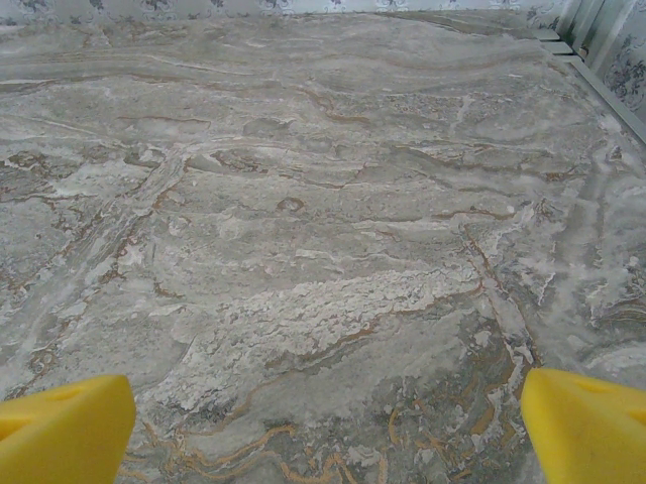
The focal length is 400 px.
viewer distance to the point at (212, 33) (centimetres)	36
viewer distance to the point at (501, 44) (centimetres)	35
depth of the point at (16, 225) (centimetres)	21
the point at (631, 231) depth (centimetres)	21
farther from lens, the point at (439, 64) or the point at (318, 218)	point at (439, 64)
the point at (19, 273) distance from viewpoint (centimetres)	19
